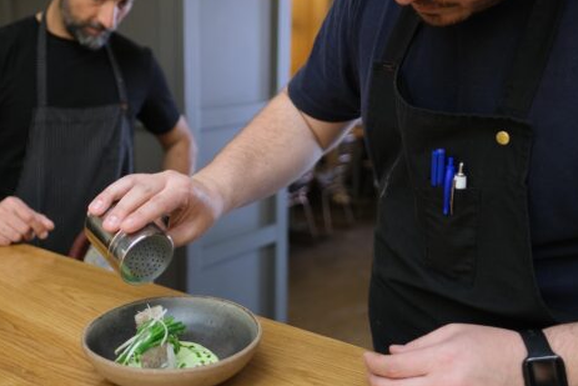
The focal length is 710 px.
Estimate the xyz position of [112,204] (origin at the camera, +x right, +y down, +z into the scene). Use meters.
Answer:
(-0.28, 0.02, 1.12)

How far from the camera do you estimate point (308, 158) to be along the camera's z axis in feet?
4.93

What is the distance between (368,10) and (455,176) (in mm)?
377

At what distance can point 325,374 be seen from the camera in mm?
1045

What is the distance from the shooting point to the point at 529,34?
1.02 metres

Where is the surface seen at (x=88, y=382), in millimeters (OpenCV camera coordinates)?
(-284, 268, 1008)

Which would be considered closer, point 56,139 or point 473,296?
point 473,296

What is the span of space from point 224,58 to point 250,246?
882 mm

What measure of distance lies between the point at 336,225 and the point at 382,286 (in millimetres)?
5226

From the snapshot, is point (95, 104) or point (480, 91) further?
point (95, 104)

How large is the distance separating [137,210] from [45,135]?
127cm

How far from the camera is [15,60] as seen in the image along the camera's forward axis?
2252 millimetres

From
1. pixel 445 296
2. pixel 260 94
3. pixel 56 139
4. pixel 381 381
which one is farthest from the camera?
pixel 260 94

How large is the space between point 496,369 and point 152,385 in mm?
428

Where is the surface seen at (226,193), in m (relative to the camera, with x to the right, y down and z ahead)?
(-0.12, 0.00, 1.35)

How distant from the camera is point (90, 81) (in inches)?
92.5

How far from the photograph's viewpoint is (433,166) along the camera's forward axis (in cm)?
110

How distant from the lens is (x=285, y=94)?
1.50 meters

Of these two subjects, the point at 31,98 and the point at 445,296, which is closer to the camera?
the point at 445,296

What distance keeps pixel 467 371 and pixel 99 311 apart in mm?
647

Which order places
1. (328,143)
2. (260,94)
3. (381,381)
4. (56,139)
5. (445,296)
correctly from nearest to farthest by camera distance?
1. (381,381)
2. (445,296)
3. (328,143)
4. (56,139)
5. (260,94)

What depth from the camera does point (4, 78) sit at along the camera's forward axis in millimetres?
2225

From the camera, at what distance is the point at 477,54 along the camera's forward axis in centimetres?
109
